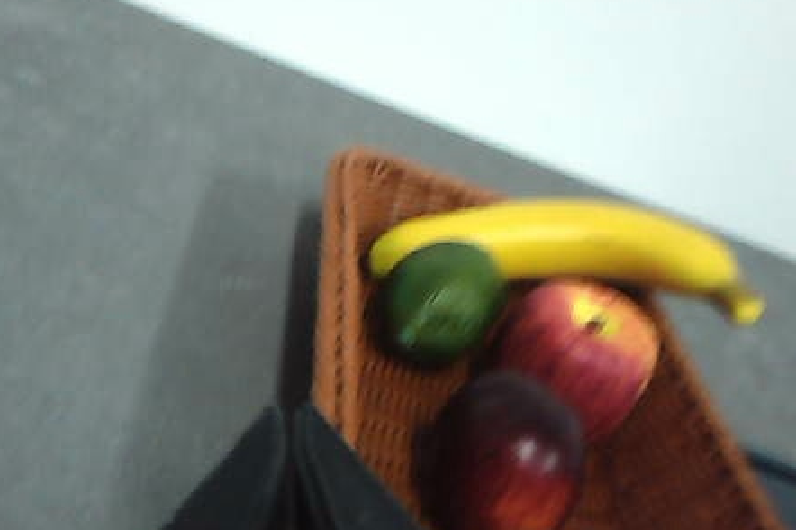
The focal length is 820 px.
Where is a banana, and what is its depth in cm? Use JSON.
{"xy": [535, 237], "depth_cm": 45.0}
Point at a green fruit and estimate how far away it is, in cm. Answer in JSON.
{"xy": [443, 296], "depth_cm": 38.6}
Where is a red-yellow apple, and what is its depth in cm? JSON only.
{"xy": [575, 336], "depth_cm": 36.5}
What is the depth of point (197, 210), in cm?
48.0
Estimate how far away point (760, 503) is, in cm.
33.0
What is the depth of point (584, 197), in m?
0.751
